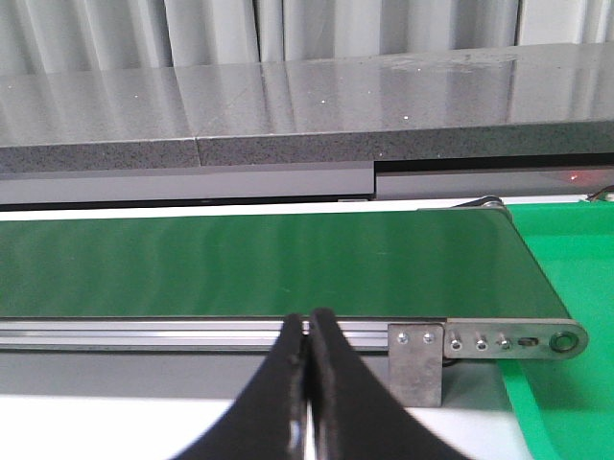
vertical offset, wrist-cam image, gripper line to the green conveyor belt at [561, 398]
15.0cm down

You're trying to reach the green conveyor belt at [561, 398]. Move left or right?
right

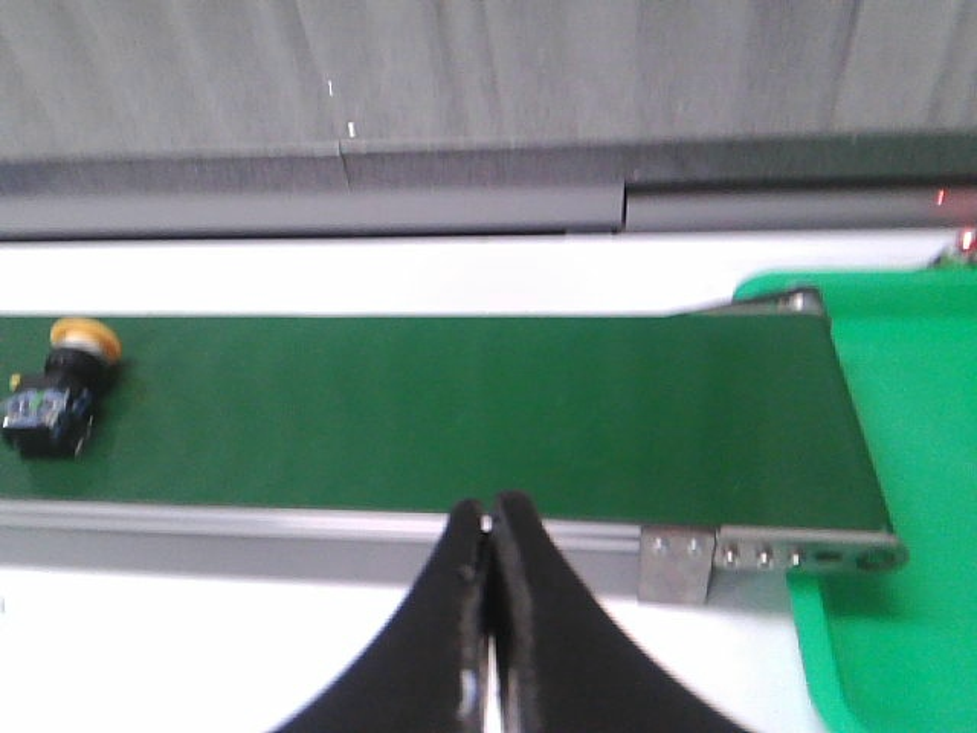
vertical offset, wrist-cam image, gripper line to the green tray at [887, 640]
18.9cm down

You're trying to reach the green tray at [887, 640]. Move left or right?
right

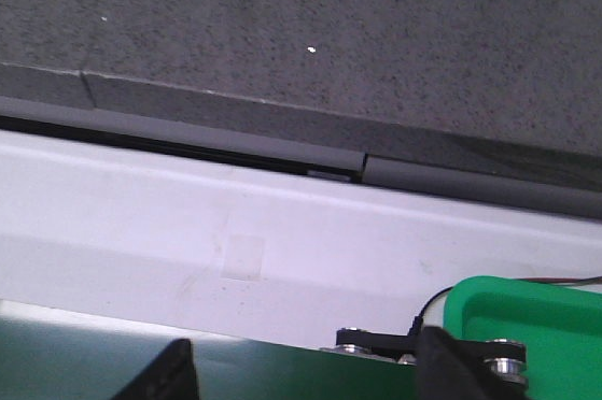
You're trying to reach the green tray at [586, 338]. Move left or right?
right

